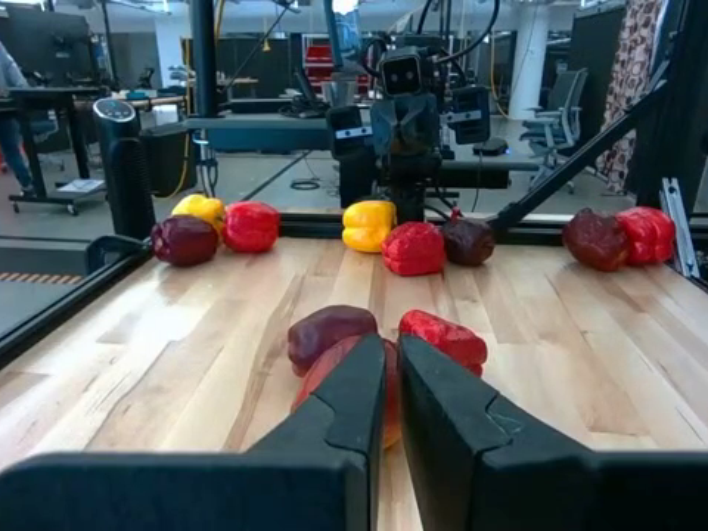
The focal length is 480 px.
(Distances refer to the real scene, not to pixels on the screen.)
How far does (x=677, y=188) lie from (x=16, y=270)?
2956 mm

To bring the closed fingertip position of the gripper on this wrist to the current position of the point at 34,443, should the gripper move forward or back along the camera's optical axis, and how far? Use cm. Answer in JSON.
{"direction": "forward", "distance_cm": 22.5}

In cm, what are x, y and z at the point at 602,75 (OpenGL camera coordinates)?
(217.2, 165.8, -419.1)

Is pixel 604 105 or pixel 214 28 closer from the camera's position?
pixel 214 28

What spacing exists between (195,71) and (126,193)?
0.541 meters

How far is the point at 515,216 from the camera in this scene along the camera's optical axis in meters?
0.741

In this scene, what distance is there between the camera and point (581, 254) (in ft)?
2.135

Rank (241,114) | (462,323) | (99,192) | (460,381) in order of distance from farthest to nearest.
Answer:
(99,192)
(241,114)
(462,323)
(460,381)

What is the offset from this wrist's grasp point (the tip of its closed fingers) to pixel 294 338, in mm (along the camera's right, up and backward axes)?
(-58, -40, -284)

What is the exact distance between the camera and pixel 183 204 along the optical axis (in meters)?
0.685

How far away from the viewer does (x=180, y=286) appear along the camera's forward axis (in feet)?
1.916

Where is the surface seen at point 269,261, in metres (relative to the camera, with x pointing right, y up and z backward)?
(-0.118, 0.005, -0.665)

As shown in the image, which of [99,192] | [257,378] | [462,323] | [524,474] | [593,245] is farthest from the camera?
[99,192]

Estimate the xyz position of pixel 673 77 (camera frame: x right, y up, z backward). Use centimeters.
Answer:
(42.8, 25.2, -64.2)

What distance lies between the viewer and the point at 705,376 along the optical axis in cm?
41.4

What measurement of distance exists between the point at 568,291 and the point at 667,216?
0.232m

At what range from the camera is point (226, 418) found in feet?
1.187

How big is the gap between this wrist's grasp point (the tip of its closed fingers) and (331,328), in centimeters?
27.8

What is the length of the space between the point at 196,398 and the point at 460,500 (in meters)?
0.358

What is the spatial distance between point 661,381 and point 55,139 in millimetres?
4715

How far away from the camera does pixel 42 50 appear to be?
127.14 inches

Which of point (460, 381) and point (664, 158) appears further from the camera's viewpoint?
point (664, 158)

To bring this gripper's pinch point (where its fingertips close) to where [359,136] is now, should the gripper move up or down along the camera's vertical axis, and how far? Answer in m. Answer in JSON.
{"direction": "up", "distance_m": 0.177}

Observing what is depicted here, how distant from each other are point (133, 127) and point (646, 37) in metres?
3.861

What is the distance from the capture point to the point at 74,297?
0.524 meters

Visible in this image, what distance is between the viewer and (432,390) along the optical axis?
3.01 inches

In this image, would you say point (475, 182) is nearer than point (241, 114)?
Yes
